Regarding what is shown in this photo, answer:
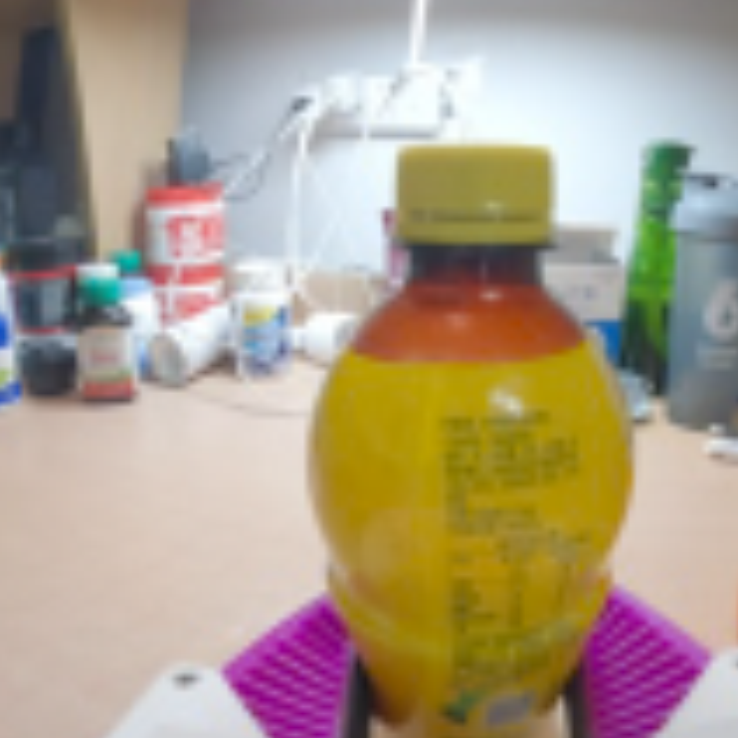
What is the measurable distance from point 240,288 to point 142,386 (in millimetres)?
138

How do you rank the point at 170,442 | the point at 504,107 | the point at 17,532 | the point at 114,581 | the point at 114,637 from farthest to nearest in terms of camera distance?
the point at 504,107, the point at 170,442, the point at 17,532, the point at 114,581, the point at 114,637

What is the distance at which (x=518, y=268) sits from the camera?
0.089m

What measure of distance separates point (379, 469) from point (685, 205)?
456 millimetres

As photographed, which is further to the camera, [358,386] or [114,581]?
[114,581]

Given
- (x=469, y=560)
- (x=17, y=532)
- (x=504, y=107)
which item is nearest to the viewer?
(x=469, y=560)

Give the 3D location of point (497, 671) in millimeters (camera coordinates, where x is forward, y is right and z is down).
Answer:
(92, 20, 51)

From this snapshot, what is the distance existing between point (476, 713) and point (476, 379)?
6.5 centimetres

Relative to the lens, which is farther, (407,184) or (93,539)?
(93,539)

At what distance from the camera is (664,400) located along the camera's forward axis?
539 millimetres

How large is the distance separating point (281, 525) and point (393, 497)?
0.289m

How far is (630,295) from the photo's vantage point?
0.544 meters

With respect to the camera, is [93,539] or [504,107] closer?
[93,539]

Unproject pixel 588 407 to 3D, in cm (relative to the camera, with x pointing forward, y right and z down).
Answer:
(8.4, 3.1, 0.6)

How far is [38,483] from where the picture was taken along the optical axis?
0.386 m

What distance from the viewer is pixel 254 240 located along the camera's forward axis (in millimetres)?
874

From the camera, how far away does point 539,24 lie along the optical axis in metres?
0.667

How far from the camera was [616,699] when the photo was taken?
0.285 ft

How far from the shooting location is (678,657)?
0.304 feet

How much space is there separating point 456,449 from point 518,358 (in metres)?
0.015

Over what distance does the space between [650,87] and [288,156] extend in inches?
19.63

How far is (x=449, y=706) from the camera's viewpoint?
0.323 ft

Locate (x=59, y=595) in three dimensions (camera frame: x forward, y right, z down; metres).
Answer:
(0.277, -0.170, 0.120)
